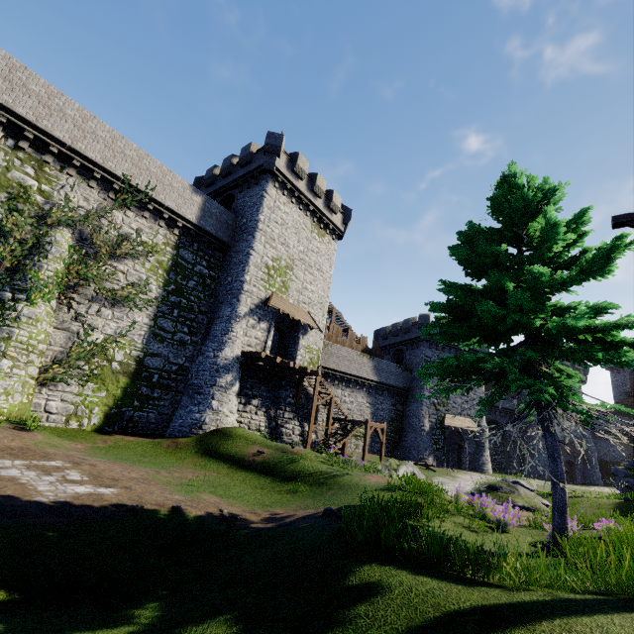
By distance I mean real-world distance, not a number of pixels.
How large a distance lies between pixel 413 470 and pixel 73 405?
20732 millimetres

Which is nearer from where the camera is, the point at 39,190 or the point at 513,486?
the point at 39,190

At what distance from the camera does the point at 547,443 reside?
7.86 meters

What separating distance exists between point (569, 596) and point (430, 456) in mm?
34371

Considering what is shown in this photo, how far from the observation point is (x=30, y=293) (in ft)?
47.9

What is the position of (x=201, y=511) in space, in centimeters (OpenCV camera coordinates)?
(-290, 489, 796)

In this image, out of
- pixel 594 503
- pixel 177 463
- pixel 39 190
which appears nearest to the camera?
pixel 177 463

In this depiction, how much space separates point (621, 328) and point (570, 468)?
167 feet

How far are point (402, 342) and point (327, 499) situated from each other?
3381 centimetres

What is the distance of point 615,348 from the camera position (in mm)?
7406

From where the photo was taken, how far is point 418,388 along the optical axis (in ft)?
121

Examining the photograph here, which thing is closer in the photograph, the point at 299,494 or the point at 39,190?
the point at 299,494

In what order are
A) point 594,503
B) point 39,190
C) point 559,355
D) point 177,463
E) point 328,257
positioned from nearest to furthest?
point 559,355, point 177,463, point 39,190, point 594,503, point 328,257

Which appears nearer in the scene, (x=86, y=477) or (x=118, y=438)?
(x=86, y=477)

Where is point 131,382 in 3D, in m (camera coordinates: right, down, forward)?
(-10.79, 3.83, 18.42)

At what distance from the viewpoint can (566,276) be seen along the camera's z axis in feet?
27.2

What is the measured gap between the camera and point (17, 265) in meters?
14.8

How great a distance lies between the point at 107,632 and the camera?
3.51 m

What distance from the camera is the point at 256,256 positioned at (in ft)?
74.8

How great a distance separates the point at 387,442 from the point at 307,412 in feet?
47.1

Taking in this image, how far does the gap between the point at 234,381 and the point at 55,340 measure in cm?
932

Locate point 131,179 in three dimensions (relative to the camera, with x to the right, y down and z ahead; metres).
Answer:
(-11.04, -8.16, 18.84)

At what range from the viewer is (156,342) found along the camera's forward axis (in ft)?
64.6
